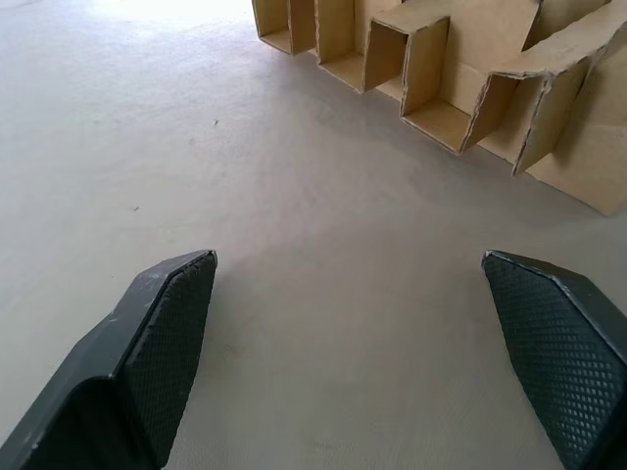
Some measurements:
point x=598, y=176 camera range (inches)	4.2
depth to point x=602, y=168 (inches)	4.1
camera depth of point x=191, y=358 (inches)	3.3
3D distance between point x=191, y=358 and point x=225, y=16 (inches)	7.7
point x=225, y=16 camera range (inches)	8.2
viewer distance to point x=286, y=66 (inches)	6.8
